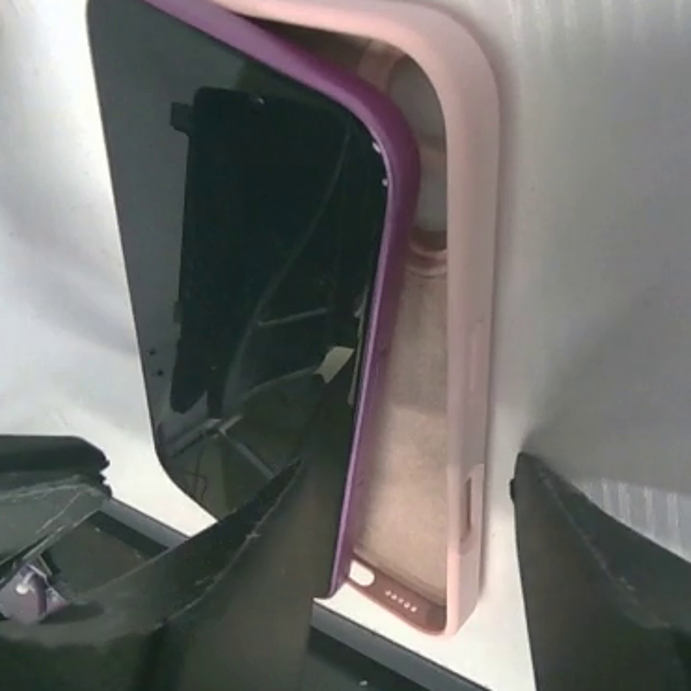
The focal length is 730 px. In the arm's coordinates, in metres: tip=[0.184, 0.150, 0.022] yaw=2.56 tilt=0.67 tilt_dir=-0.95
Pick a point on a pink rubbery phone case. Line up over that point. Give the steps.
Pink rubbery phone case: at (412, 28)
Going straight down, the gripper lands at: (446, 442)
Offset right in the image: about -0.003 m
Offset up in the image: about 0.082 m
Image right, in the arm's axes = (cos(yaw), sin(yaw)) = (cos(2.56), sin(2.56)) = (-0.836, 0.549)
Image up, in the arm's axes = (-sin(yaw), cos(yaw)) = (-0.549, -0.836)
Move = offset right * image right + offset up * image up = -0.003 * (-0.836, 0.549) + 0.082 * (-0.549, -0.836) = (-0.043, -0.070) m
Target = tip + move = (0.184, 0.150) + (-0.043, -0.070) = (0.141, 0.080) m
Distance to move = sqrt((-0.043)^2 + (-0.070)^2) = 0.082 m
Already lined up (within 0.02 m)? 0.082 >= 0.02, so no
